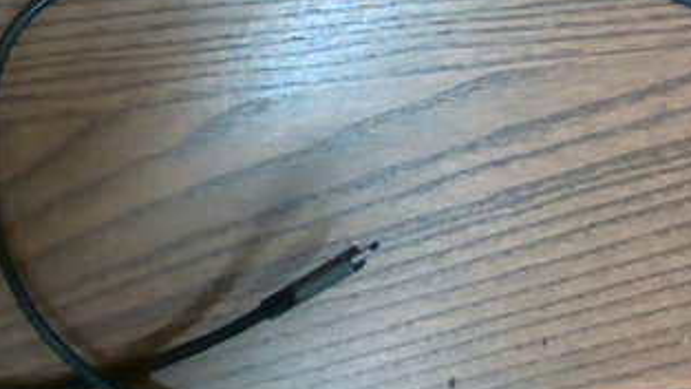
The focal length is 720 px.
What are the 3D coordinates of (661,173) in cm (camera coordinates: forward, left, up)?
(26.1, -11.3, 0.7)

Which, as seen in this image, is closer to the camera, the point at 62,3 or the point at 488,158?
the point at 62,3

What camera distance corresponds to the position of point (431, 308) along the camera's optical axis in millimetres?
254

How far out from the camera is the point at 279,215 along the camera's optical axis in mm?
239

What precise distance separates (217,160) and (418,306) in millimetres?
86

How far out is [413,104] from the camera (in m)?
0.241

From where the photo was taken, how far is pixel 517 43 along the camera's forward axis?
24.3cm

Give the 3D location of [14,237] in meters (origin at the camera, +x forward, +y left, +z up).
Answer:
(0.225, 0.106, -0.014)

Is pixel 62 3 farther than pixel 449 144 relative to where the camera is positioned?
No

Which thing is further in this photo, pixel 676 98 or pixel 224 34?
pixel 676 98

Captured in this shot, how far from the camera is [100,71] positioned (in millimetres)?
221

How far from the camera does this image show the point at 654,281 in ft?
0.878

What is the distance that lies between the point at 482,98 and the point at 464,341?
86 millimetres

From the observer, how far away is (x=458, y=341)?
258 millimetres

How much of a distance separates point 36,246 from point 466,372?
0.154 meters

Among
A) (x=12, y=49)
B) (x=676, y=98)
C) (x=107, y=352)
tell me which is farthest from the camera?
(x=676, y=98)

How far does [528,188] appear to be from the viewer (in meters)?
0.253

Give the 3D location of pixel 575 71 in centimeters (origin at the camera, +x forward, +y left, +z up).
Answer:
(24.9, -7.8, 4.2)

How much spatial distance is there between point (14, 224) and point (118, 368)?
58 millimetres

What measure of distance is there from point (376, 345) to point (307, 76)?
9.6 cm

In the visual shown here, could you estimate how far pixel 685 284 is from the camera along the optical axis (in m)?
0.270

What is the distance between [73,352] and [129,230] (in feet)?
0.143

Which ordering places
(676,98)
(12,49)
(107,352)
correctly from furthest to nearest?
(676,98), (107,352), (12,49)
